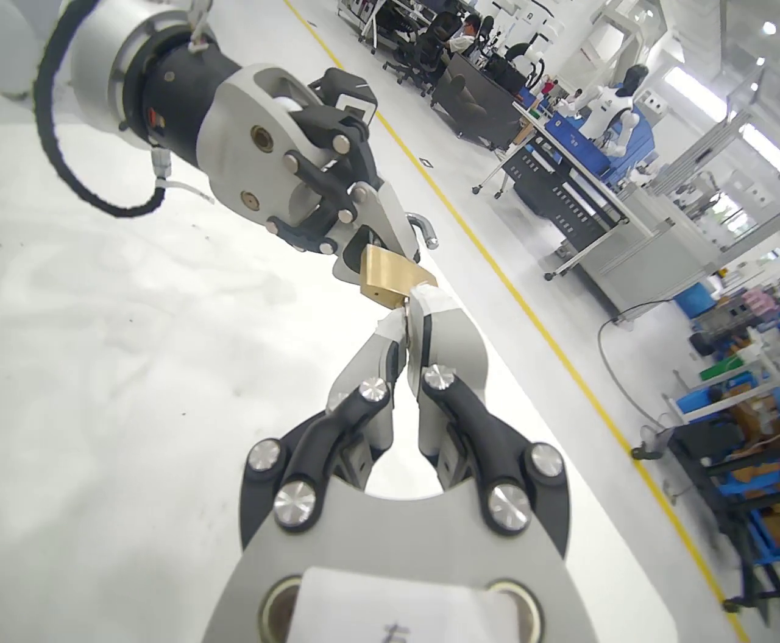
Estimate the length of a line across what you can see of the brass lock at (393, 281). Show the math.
True size ≈ 2.9 cm
Endpoints: (382, 305), (406, 258)
Size in pixels = sqrt((406 - 382)^2 + (305 - 258)^2) = 53 px
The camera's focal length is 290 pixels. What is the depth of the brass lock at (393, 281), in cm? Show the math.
Depth = focal length * true size / size in pixels = 290 * 2.9 / 53 = 15.9 cm
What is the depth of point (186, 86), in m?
0.121
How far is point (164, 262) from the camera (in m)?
0.306
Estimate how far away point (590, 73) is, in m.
4.929
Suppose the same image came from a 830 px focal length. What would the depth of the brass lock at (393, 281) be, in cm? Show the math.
Depth = focal length * true size / size in pixels = 830 * 2.9 / 53 = 45.4 cm
